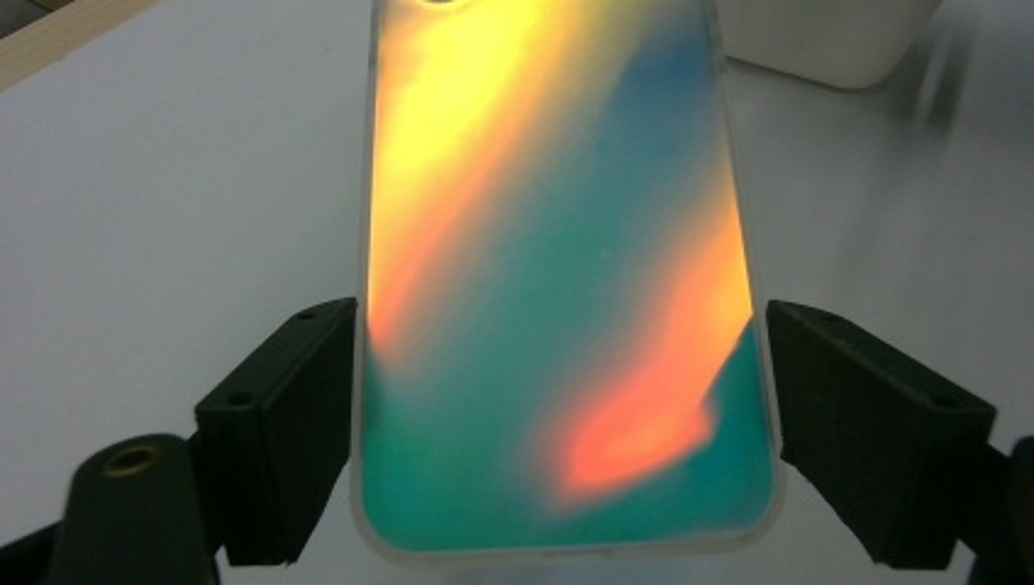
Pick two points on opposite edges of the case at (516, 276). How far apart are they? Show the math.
Physical size ~ 6.5 cm
Edge pixels: (367, 276), (747, 276)
Apparent size = 747 - 367 = 380 px
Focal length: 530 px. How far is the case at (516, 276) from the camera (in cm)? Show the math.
Depth = focal length * physical size / apparent size = 530 * 6.5 / 380 = 9.1 cm
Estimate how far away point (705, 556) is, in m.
0.157
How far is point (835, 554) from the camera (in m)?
0.157
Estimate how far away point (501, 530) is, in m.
0.082
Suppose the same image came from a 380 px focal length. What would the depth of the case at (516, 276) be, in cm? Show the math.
Depth = focal length * physical size / apparent size = 380 * 6.5 / 380 = 6.5 cm
